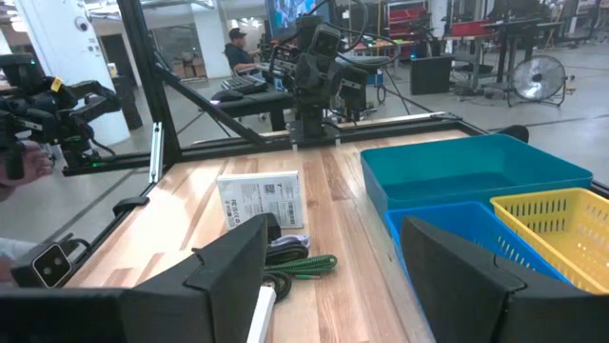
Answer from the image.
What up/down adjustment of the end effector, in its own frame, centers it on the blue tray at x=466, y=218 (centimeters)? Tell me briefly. It's 12.0 centimeters down in the gripper's frame.
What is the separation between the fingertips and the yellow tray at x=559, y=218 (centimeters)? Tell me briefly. Looks like 39.0 centimeters.
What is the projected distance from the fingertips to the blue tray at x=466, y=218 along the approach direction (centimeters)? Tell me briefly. Looks like 22.3 centimeters.
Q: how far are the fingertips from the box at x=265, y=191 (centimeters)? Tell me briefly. 33.8 centimeters from the fingertips.
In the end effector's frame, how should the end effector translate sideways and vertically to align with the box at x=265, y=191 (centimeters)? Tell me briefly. Shift 7.1 centimeters to the left and 12.3 centimeters down.
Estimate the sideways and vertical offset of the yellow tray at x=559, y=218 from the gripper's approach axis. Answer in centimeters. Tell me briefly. It's 29.1 centimeters to the right and 12.3 centimeters down.
